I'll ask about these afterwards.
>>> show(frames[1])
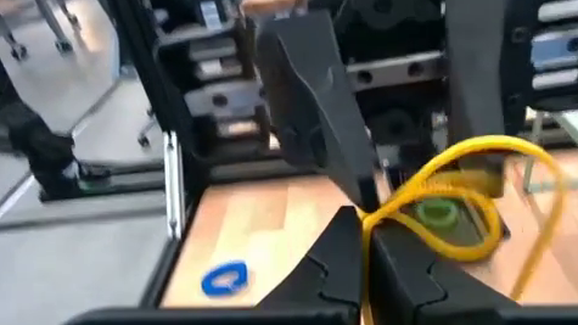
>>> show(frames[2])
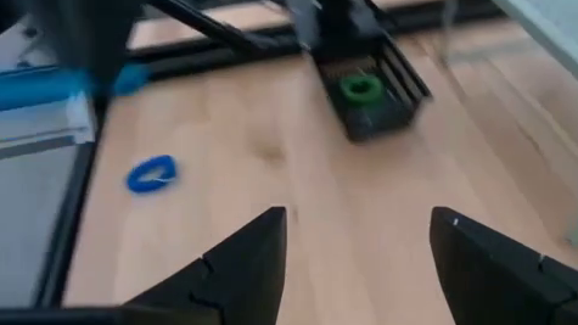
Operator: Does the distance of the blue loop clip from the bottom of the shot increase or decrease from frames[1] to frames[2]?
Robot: increase
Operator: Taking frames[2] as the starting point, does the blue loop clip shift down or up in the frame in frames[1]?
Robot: down
